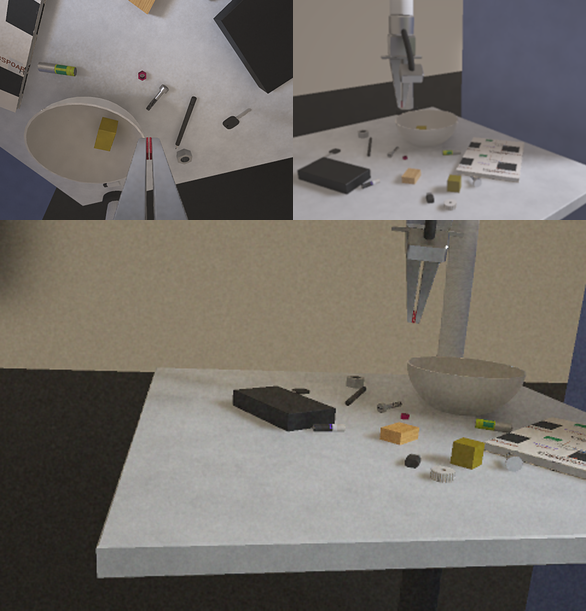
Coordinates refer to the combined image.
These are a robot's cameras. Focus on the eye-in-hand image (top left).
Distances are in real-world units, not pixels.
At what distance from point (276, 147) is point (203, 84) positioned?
0.274 m

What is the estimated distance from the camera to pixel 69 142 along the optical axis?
0.304m

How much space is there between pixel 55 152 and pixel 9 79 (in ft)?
0.458

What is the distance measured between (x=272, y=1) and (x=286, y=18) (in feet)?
0.102

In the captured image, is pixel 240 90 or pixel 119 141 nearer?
pixel 240 90

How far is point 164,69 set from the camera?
0.810 feet

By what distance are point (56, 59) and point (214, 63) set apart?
0.244m

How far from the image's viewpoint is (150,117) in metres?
0.301

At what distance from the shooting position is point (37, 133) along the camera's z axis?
0.246 metres

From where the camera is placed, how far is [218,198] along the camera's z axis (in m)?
2.327

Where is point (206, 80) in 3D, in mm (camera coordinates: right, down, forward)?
(101, -50, 261)

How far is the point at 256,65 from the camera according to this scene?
223 mm

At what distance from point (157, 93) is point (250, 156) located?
302 mm

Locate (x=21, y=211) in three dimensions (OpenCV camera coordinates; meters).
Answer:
(-0.388, 0.316, 0.478)

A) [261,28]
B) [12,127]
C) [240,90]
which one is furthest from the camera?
[12,127]

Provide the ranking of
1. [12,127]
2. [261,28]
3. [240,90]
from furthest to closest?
[12,127]
[240,90]
[261,28]

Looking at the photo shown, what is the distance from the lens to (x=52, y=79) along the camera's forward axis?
0.249 meters

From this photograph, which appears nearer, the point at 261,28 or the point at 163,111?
the point at 261,28

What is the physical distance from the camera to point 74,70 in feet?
0.770

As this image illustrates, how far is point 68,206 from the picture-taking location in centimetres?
227.9

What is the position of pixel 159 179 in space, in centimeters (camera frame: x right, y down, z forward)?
(0.8, 4.3, 9.6)

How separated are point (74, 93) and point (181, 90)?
0.186 meters
